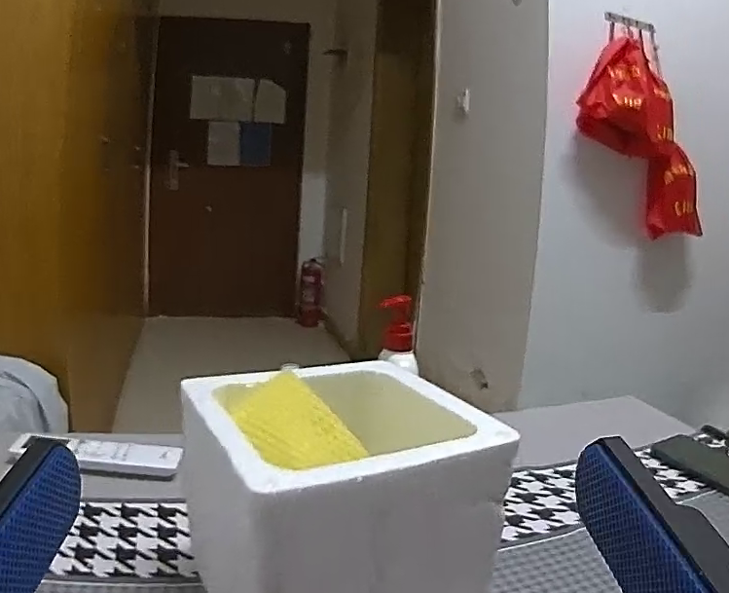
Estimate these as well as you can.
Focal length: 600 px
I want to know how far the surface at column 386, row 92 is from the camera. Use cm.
296.2 centimeters
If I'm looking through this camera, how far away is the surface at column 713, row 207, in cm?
180.2 centimeters
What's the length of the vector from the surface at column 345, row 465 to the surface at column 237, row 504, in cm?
6.2 centimeters
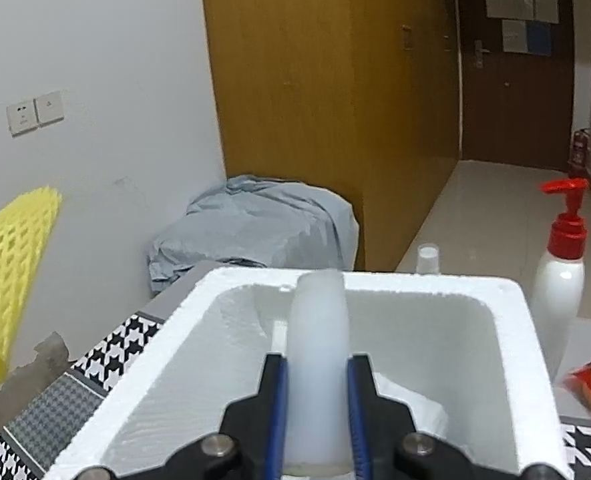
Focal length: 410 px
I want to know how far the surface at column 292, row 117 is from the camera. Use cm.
143.0 centimeters
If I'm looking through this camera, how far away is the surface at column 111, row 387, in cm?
38.3 centimeters
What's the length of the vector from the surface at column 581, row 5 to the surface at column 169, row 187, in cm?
349.7 centimeters
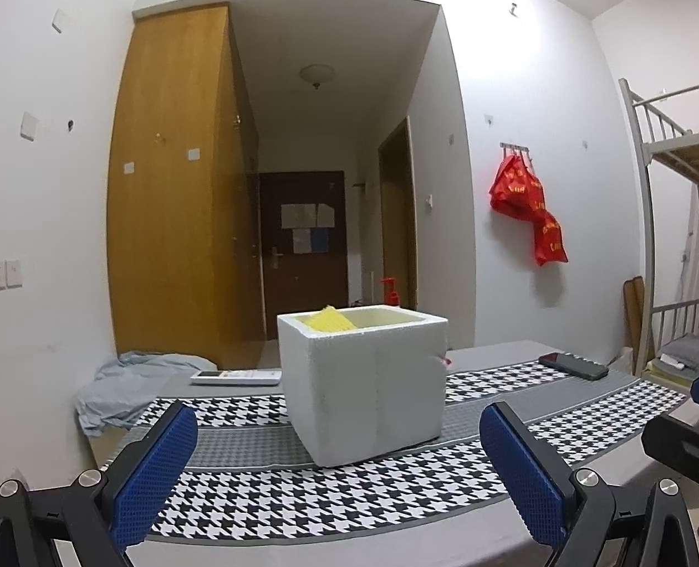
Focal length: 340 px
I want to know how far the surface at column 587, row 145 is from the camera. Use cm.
174.5 centimeters
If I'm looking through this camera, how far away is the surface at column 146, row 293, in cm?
147.0 centimeters
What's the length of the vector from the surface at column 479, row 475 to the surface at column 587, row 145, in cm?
234.1 centimeters
